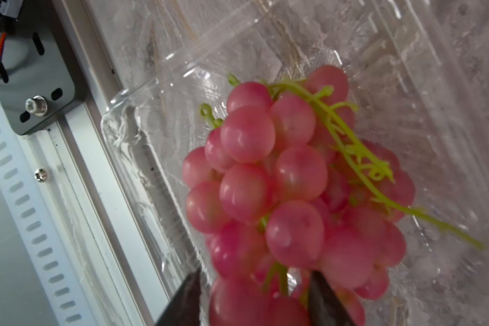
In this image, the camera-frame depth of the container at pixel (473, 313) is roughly 5.7 inches.
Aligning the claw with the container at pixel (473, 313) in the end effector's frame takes 4.7 inches to the right and 2.3 inches down.
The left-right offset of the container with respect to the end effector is 4.7 inches to the right.
